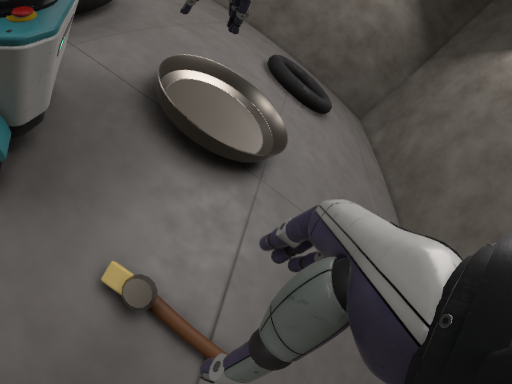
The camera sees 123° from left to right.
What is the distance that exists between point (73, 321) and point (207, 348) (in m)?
0.193

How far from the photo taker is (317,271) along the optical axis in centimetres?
7.9

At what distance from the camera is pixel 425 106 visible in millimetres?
1621

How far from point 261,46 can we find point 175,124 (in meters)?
1.590

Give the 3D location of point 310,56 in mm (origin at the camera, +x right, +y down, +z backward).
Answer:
(584, -1451, -2232)

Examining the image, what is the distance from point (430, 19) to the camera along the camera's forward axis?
1579 millimetres

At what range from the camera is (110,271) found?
0.269 meters

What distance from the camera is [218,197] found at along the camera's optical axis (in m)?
0.511

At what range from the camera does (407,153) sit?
61.86 inches

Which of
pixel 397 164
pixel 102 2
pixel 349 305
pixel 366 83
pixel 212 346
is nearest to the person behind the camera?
pixel 349 305

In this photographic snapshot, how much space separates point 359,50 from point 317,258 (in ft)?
8.718

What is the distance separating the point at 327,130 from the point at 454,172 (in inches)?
33.59

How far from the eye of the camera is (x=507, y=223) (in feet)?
2.148

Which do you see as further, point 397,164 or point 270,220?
point 397,164

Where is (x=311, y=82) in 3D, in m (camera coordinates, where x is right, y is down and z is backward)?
(0.403, -0.795, -1.580)

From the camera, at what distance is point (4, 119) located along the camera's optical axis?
0.617 ft

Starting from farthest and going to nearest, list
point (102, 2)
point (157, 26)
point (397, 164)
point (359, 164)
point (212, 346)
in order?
1. point (397, 164)
2. point (359, 164)
3. point (157, 26)
4. point (102, 2)
5. point (212, 346)

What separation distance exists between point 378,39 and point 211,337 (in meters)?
2.784

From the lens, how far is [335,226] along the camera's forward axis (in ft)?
0.319

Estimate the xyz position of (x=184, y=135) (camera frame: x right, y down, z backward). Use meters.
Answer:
(-0.174, -0.137, -0.553)

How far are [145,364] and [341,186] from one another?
0.944 meters

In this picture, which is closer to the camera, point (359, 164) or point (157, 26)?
point (157, 26)

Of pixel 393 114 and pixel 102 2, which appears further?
pixel 393 114
